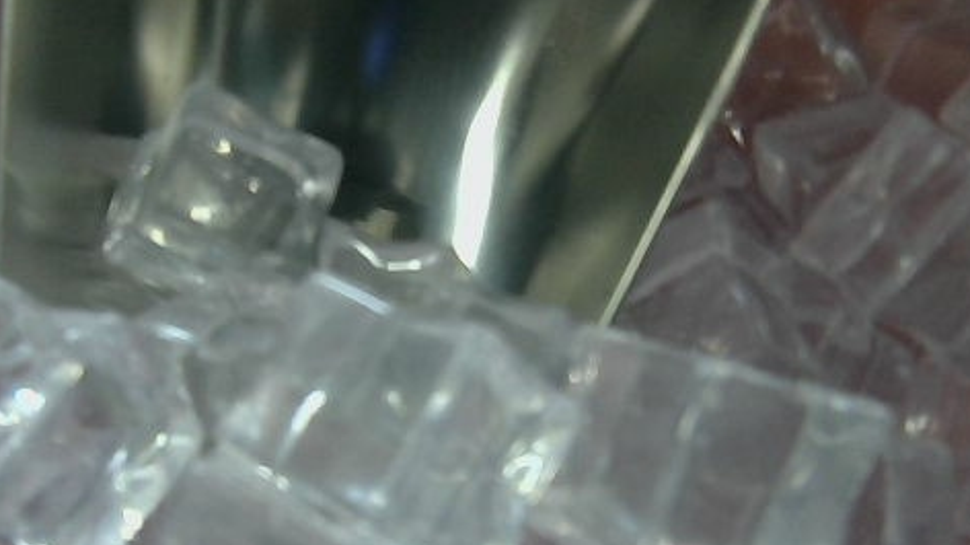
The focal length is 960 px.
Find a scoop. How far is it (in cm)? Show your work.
Location: (514, 44)
Endpoints: (3, 92), (724, 92)
Size in the image = 724 − 3 = 721 px
Actual size ≈ 7.6 cm
Depth = focal length × actual size / size in the image = 960 × 7.6 / 721 = 10.1 cm
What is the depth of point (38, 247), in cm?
10.3
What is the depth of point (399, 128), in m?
0.103
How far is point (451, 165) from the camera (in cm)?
10.4
